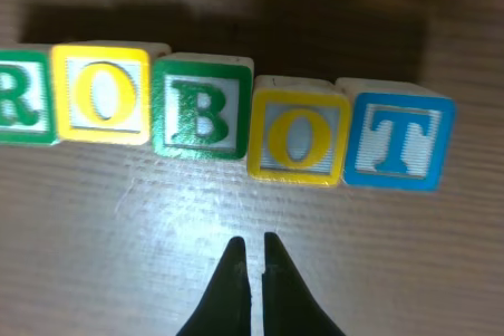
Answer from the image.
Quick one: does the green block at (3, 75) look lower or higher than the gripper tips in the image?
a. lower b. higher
b. higher
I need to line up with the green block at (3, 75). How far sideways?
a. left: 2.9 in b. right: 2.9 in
a. left: 2.9 in
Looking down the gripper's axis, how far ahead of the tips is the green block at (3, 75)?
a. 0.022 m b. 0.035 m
b. 0.035 m
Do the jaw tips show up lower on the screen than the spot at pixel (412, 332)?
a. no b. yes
a. no
